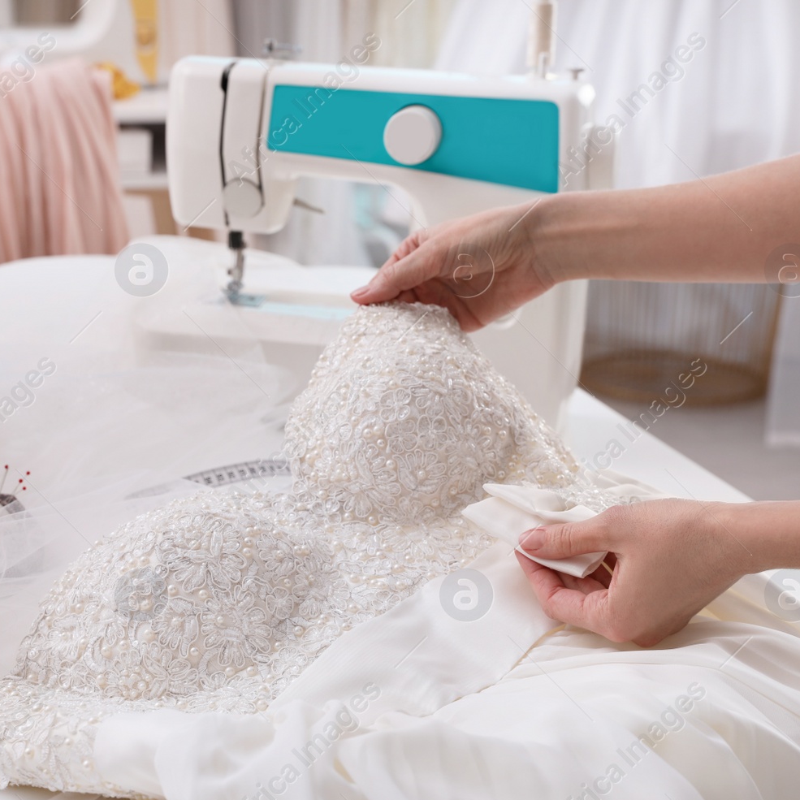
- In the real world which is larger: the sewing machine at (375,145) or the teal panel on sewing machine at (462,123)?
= sewing machine
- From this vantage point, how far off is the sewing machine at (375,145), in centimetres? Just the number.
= 129
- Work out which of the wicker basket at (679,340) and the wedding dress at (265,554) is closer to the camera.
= wedding dress
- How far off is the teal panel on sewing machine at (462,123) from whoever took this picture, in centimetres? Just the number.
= 126
